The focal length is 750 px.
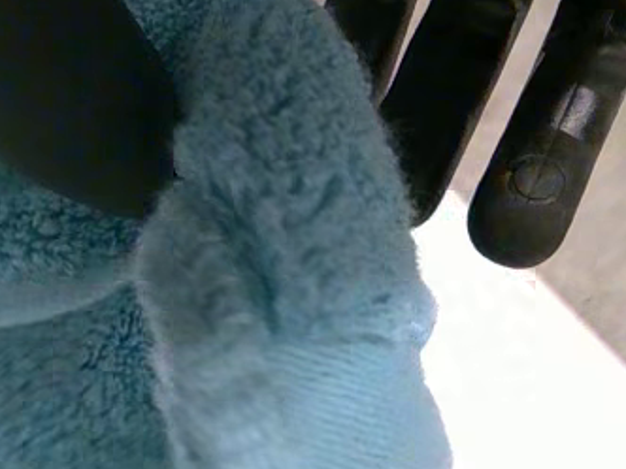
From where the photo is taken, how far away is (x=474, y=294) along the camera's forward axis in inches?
22.04

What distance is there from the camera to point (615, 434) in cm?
54.6

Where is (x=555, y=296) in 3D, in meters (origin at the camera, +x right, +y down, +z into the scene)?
(0.214, 0.055, 0.665)

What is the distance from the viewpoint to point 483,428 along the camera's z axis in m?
0.425

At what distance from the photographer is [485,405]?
0.447m

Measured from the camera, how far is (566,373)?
0.563 metres

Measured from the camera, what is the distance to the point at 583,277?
65.9 cm

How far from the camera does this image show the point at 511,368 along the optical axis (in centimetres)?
51.0

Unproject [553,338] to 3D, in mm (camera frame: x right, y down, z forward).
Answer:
(192, 83, 599)

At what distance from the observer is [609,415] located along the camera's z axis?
561 mm

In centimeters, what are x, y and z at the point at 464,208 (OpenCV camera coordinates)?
(13.4, -2.3, 66.5)

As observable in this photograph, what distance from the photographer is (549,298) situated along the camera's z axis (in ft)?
2.151
